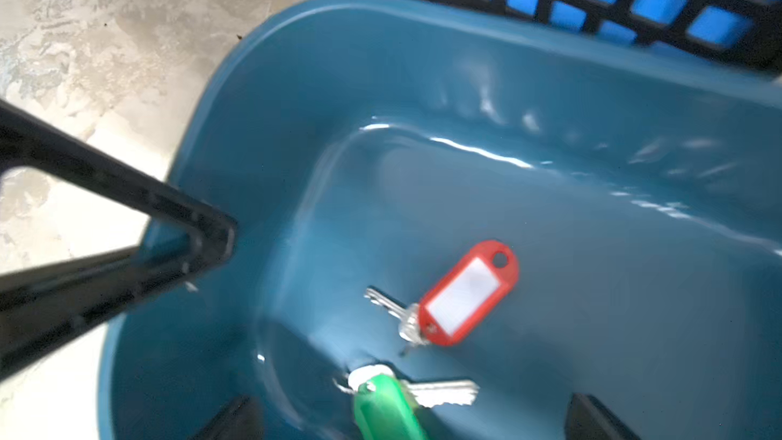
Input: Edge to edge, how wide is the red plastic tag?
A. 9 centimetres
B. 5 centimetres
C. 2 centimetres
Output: C. 2 centimetres
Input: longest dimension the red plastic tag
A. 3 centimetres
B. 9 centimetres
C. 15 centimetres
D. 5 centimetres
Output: D. 5 centimetres
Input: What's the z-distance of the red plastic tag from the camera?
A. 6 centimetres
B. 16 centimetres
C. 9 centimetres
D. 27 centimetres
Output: B. 16 centimetres
